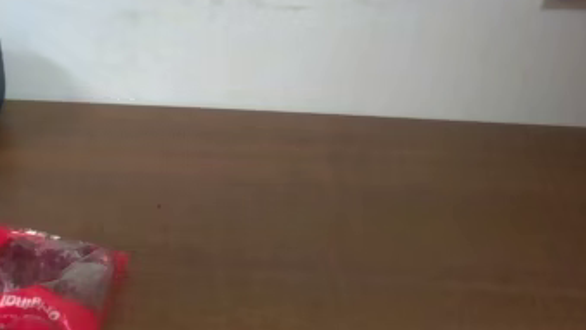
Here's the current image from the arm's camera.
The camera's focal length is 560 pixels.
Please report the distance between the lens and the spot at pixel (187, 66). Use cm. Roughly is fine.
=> 61 centimeters
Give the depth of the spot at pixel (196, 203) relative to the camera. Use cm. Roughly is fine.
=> 45 centimeters
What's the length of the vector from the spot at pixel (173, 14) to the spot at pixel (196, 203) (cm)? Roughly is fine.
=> 24 centimeters
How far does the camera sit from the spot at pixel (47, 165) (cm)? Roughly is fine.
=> 47 centimeters
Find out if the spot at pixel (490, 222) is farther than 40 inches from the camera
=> no
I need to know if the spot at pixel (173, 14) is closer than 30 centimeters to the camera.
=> no
